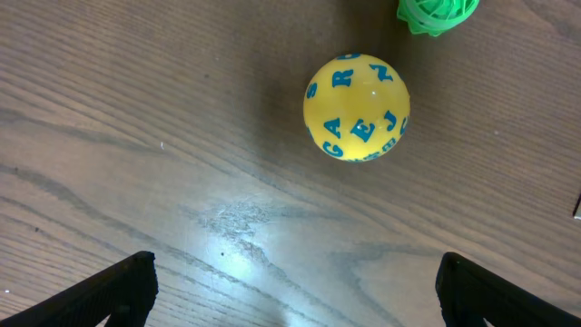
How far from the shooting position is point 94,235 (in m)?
0.229

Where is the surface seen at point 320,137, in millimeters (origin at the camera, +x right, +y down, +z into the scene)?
(16, -16, 175)

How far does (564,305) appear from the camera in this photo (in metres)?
0.231

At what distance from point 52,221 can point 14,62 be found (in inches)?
4.84

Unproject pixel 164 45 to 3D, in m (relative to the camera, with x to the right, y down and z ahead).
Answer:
(-0.095, -0.088, 0.218)

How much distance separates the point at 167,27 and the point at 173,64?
0.028m

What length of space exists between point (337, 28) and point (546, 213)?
0.215 m

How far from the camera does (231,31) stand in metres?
0.217

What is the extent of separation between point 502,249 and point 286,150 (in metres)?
0.186

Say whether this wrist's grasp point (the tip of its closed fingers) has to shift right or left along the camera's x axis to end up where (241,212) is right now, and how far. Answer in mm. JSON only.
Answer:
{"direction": "left", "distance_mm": 38}

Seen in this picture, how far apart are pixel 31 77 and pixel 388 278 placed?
313mm

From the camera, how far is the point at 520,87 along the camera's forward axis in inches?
8.63

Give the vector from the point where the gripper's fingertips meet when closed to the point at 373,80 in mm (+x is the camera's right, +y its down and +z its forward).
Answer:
(44, -79, 63)

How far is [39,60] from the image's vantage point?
219 mm

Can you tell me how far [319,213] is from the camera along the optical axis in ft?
0.744

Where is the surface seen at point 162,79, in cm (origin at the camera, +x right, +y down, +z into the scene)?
(-9.7, -6.3, 22.0)

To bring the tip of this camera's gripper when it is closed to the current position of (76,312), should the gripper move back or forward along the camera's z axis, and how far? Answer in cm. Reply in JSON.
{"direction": "back", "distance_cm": 3.1}

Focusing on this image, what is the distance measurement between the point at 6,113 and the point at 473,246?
1.224ft

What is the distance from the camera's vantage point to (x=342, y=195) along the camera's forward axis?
226mm

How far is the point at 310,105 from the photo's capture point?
175mm

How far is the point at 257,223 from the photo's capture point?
0.746 feet

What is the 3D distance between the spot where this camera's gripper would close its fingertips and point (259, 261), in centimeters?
14.3
